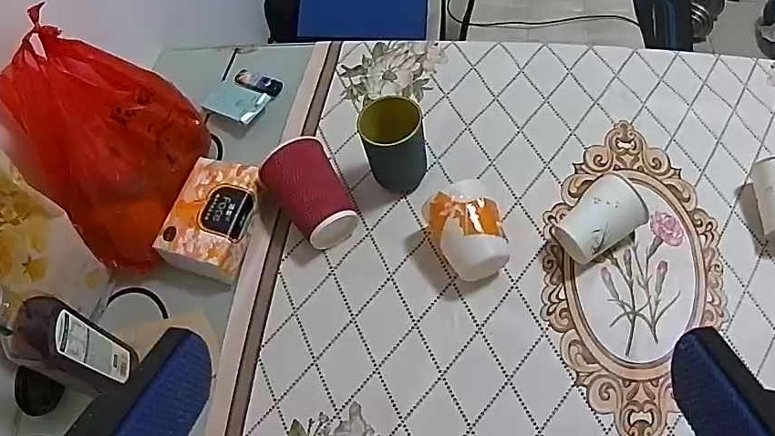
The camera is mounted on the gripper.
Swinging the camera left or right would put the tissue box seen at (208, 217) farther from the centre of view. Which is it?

right

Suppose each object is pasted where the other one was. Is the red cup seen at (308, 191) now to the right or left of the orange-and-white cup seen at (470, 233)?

right

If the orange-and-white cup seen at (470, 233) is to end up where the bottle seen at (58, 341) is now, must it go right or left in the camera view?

left

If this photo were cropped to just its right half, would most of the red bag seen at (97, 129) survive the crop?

no

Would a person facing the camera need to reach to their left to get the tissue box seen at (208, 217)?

no

